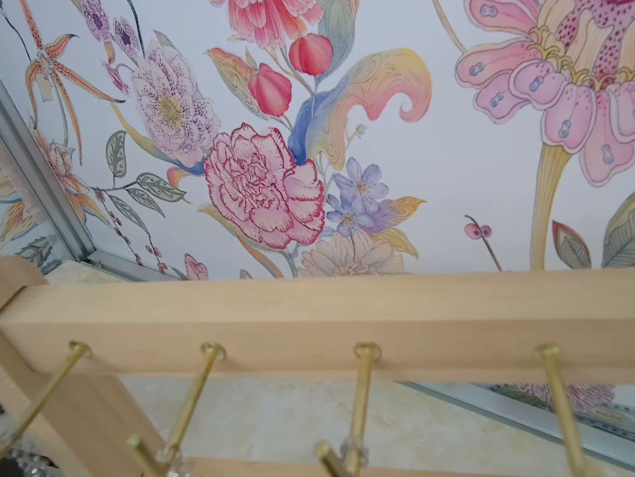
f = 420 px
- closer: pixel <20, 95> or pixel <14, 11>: Pixel <14, 11>.
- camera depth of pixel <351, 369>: 100 millimetres.
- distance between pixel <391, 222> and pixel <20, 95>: 548 millimetres.
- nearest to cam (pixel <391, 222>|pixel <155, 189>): Pixel <391, 222>.
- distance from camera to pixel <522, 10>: 230 millimetres.
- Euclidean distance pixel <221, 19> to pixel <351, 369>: 319 millimetres.
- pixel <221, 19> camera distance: 345 millimetres.
